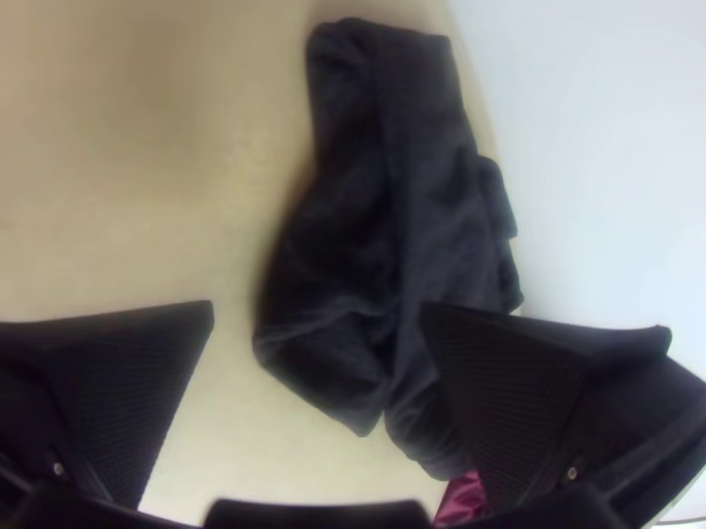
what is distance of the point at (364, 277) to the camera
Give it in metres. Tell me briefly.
Roughly 0.170 m from the viewpoint.

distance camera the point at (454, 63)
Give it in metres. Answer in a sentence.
That's 0.243 m.

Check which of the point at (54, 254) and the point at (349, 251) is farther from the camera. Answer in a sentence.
The point at (349, 251), it's more distant.

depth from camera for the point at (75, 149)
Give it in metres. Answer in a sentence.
It's about 0.096 m away.

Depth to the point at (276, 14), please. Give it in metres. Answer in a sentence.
It's about 0.161 m away.

